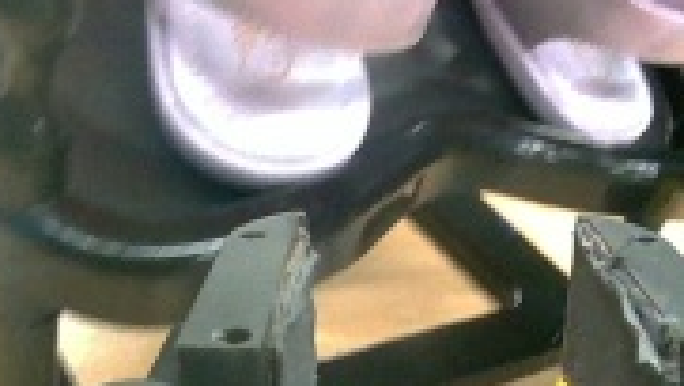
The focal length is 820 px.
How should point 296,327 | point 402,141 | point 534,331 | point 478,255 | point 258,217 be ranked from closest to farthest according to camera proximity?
point 296,327, point 258,217, point 402,141, point 534,331, point 478,255

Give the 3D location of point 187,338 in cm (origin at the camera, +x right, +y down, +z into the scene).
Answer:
(-1.5, 1.5, 8.2)

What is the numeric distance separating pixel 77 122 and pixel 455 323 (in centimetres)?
19.1

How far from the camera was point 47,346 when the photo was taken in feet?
0.616

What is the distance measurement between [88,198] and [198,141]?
0.093 ft

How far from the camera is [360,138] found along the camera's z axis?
21.0 centimetres

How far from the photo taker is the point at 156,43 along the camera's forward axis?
0.650 feet

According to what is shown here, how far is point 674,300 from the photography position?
87 mm

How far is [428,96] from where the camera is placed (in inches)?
9.79

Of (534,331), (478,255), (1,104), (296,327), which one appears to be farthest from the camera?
(478,255)

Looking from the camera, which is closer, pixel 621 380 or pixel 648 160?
pixel 621 380

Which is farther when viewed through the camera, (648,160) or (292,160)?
(648,160)

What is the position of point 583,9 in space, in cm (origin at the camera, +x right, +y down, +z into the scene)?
(7.2, -5.4, 24.8)

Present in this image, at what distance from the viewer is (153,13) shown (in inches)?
8.04

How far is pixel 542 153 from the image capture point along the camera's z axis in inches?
9.86

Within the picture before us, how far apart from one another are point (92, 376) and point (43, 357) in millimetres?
86

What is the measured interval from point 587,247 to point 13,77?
0.105 metres

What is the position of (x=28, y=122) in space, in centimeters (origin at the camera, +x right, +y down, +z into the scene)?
(-5.8, -1.2, 15.8)

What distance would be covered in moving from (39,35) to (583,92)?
176 mm

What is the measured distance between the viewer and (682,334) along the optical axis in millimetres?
80

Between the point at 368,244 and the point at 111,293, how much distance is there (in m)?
0.068

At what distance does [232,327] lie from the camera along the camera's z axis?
3.31 inches
